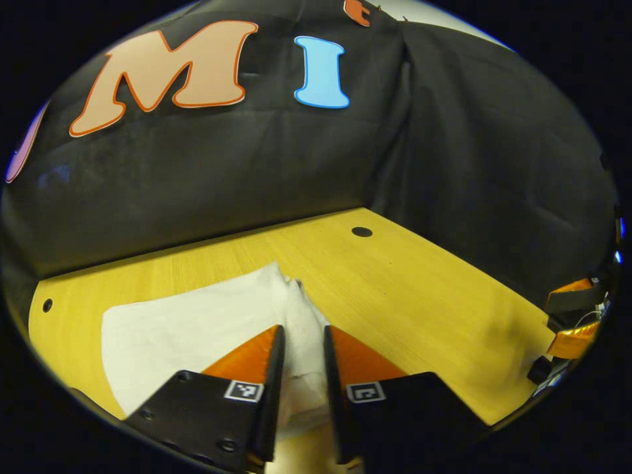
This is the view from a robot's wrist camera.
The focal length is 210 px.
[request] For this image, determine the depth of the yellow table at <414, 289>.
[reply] The camera sees the yellow table at <414, 289> at a depth of 33.6 centimeters.
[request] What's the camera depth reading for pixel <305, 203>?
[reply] In this image, the depth of pixel <305, 203> is roughly 52.9 centimeters.
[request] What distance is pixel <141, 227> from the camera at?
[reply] The estimated depth of pixel <141, 227> from the camera is 32.3 centimeters.
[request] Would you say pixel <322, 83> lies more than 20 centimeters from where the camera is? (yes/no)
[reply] Yes
